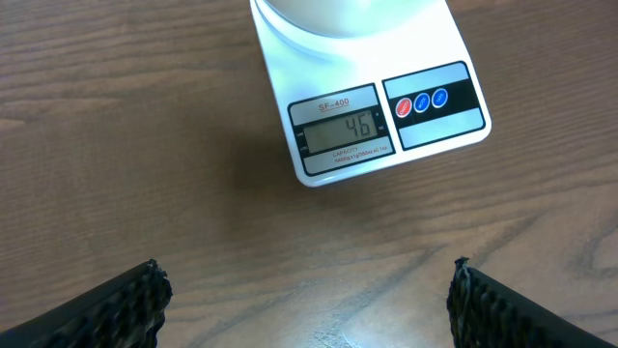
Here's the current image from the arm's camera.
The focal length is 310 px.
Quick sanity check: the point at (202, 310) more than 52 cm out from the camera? no
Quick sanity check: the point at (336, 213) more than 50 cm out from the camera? no
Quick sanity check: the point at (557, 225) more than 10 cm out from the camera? yes
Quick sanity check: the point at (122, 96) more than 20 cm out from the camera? yes
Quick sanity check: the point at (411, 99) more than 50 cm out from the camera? no
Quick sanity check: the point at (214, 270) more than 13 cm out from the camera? yes
